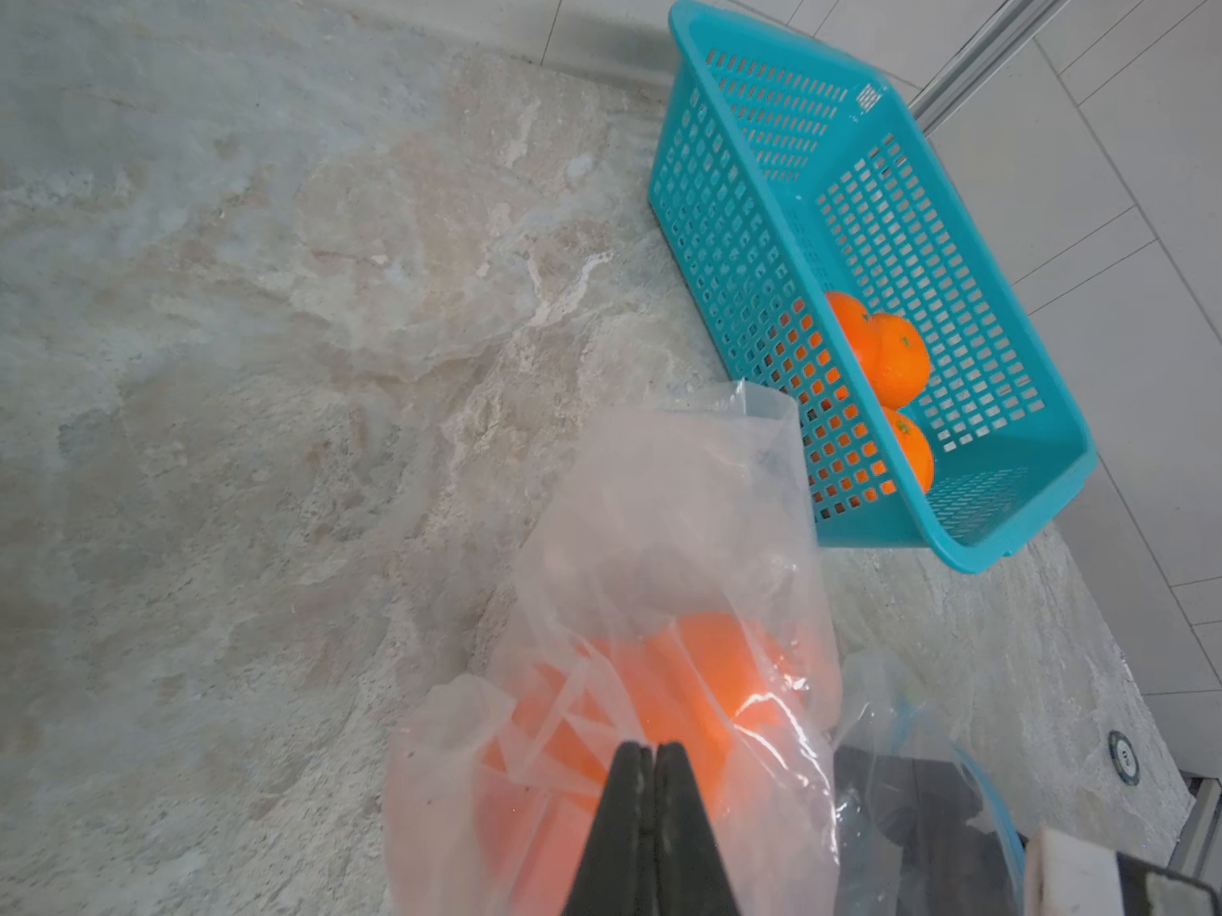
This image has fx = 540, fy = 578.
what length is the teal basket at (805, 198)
34.9 cm
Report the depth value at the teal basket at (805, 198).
51.5 cm
